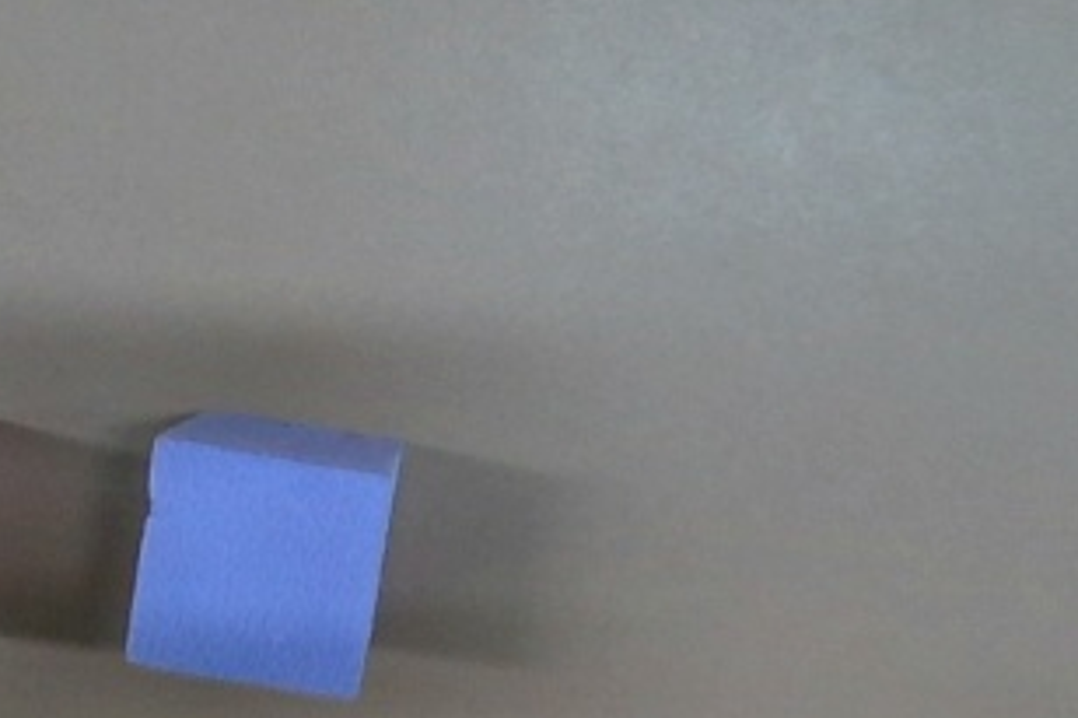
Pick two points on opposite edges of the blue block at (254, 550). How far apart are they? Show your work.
Physical span: about 6.0 cm
Endpoints: (146, 533), (381, 572)
Apparent span = sqrt((381 - 146)^2 + (572 - 533)^2) = 238 px
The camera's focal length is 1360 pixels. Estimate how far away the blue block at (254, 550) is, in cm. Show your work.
Depth = focal length * physical span / apparent span = 1360 * 6.0 / 238 = 34.3 cm
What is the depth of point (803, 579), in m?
0.397
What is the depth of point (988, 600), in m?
0.399
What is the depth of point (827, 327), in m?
0.384
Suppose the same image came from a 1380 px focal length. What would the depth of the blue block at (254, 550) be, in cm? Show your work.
Depth = focal length * physical span / apparent span = 1380 * 6.0 / 238 = 34.8 cm
